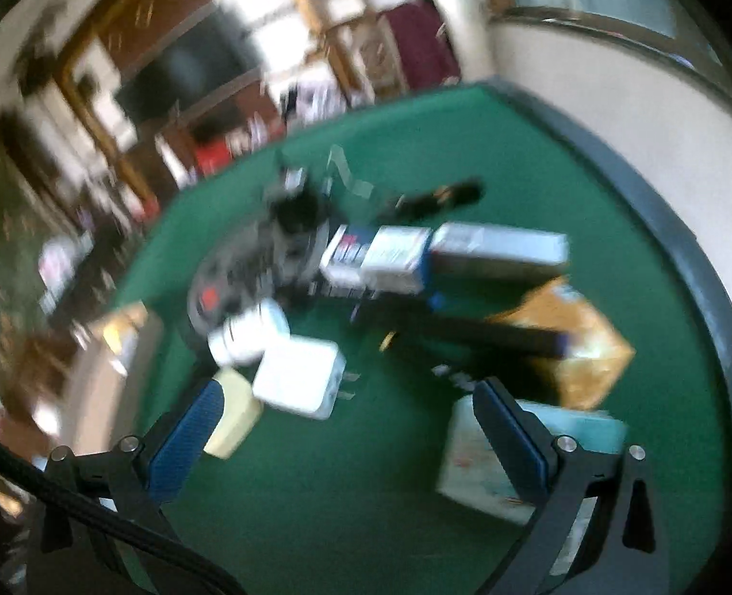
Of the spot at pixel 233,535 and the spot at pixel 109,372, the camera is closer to the spot at pixel 233,535.
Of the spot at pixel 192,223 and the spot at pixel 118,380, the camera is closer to the spot at pixel 118,380.
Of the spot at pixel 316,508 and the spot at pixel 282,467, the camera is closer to the spot at pixel 316,508.
